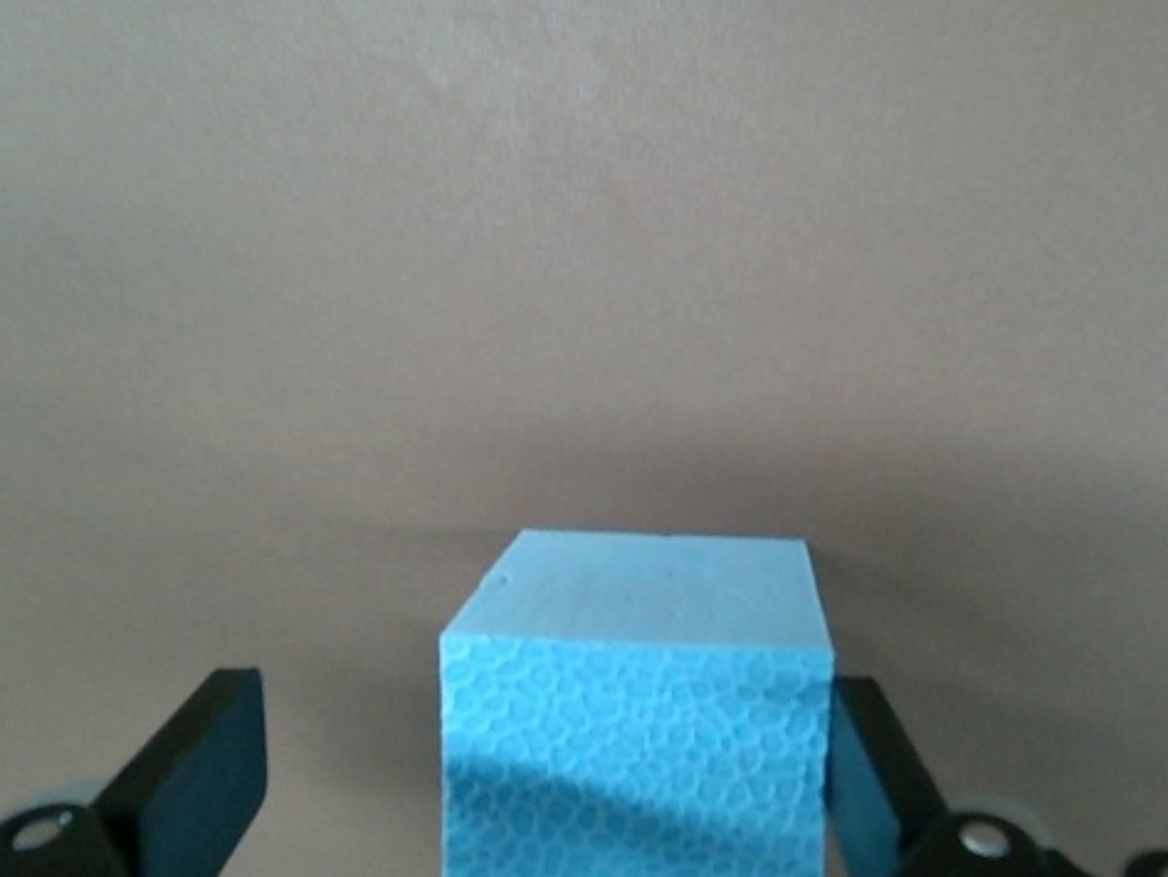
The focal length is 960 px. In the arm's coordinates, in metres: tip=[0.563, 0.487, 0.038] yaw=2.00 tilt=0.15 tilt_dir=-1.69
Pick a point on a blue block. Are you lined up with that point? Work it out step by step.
Blue block: pixel (638, 739)
Where the gripper would land: (555, 695)
Gap right in the picture ≈ 0.016 m
Gap up in the picture ≈ 0.002 m
Picture right, in the arm's axes = (cos(yaw), sin(yaw)) = (cos(2.00), sin(2.00)) = (-0.416, 0.909)
Picture up, in the arm's axes = (-sin(yaw), cos(yaw)) = (-0.909, -0.416)
Move = gap right × picture right + gap up × picture up = 0.016 × (-0.416, 0.909) + 0.002 × (-0.909, -0.416) = (-0.008, 0.014) m
New position = tip + move = (0.563, 0.487) + (-0.008, 0.014) = (0.555, 0.501) m
Distance to move = √((-0.008)² + 0.014²) = 0.016 m
Lined up (within 0.02 m)? 0.016 < 0.02, so yes
